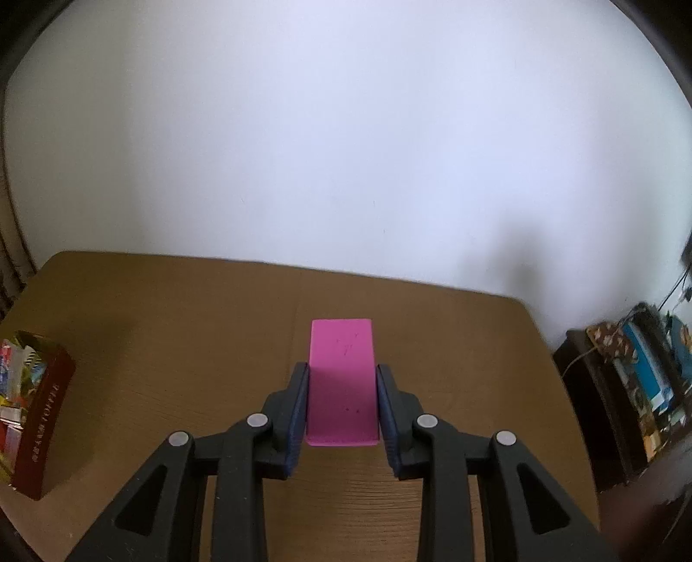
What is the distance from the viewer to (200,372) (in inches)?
11.19

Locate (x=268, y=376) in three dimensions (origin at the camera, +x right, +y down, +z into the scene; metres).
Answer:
(-0.088, 0.094, 0.298)

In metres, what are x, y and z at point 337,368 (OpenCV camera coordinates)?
(-0.002, 0.033, 0.120)

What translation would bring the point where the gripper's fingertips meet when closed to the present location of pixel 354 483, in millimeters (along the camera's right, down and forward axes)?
(10, 149, 89)

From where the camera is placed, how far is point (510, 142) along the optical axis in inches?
11.87

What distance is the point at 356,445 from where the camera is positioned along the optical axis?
102 millimetres

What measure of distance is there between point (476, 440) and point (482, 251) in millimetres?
442

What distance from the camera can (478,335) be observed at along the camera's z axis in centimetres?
39.8

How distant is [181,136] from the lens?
300 mm

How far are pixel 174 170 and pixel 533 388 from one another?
26.68 inches

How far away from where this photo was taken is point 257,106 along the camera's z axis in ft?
0.935

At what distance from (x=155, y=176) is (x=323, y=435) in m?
0.473

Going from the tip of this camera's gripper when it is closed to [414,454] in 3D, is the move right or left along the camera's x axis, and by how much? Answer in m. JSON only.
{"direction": "right", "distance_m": 0.021}

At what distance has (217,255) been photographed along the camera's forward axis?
450 mm

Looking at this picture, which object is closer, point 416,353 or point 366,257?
point 416,353

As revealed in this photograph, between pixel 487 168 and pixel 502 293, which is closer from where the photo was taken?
pixel 487 168

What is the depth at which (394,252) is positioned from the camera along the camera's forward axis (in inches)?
17.51

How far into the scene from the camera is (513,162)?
323 mm

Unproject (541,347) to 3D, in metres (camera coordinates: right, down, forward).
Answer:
(0.377, 0.095, 0.398)

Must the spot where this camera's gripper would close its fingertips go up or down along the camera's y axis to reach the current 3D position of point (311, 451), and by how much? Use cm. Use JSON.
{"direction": "down", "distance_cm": 12.1}

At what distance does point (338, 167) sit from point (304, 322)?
22.7cm

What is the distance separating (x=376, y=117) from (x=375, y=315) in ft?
0.948

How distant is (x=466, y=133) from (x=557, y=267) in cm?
37.4

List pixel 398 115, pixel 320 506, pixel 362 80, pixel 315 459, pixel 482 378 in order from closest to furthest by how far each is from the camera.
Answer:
pixel 320 506, pixel 315 459, pixel 362 80, pixel 398 115, pixel 482 378

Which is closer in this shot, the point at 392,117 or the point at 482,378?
the point at 392,117

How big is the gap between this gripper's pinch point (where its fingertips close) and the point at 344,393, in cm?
1.7

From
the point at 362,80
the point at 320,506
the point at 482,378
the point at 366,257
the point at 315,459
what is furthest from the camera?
the point at 366,257
